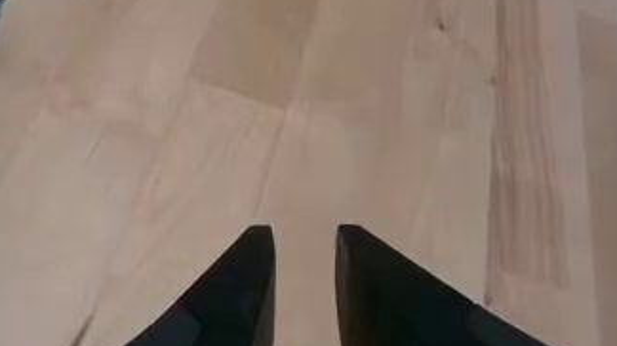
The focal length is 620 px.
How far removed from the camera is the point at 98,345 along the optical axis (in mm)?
198

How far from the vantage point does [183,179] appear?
0.780 ft

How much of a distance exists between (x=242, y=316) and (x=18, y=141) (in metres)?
0.19

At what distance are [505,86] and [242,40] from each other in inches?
5.21

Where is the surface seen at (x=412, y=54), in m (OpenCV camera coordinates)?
(0.050, -0.059, 0.309)

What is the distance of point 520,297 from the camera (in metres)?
0.25

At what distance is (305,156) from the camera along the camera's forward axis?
0.26 meters

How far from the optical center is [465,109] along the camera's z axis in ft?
0.98

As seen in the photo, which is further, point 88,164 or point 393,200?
point 393,200

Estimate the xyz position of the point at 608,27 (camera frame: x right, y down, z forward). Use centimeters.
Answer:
(16.9, -8.3, 36.4)

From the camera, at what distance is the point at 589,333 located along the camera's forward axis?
9.91 inches

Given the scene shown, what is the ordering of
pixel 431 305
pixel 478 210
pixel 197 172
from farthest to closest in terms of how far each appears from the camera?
pixel 478 210 > pixel 197 172 > pixel 431 305

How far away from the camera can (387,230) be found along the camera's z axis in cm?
25.1

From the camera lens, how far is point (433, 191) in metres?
0.27

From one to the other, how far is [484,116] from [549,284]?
82mm

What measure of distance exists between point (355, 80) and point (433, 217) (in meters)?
0.07

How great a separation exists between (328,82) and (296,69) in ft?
0.05

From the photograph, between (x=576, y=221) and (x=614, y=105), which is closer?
(x=576, y=221)

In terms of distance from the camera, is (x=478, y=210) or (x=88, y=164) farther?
(x=478, y=210)

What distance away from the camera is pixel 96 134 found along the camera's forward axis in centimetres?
23.8

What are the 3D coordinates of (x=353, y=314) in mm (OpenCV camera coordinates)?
(6, 21, 93)

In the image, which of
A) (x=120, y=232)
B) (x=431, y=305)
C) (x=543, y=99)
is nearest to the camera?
(x=431, y=305)

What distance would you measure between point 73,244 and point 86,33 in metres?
0.10
